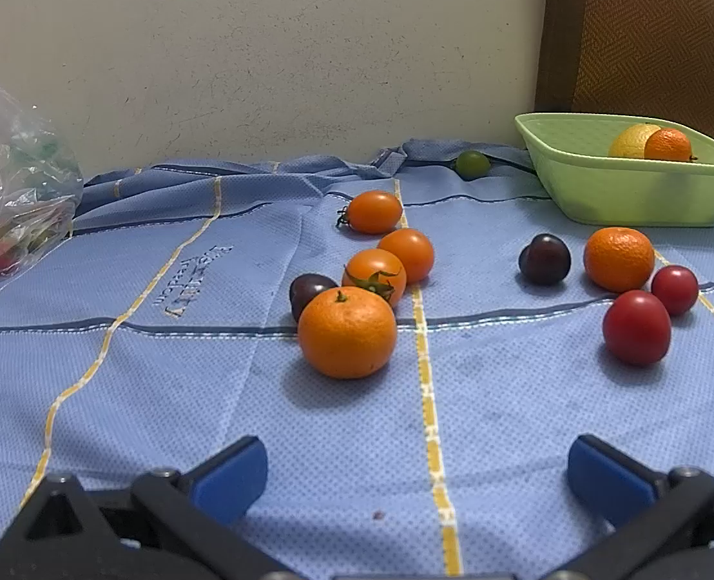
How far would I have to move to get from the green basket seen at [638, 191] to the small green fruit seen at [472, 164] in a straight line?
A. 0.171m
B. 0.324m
A.
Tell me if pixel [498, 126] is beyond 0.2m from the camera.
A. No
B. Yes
B.
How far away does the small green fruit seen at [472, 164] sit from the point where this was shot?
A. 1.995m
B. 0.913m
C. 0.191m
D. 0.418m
D.
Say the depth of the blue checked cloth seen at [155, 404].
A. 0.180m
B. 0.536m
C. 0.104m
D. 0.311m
A.
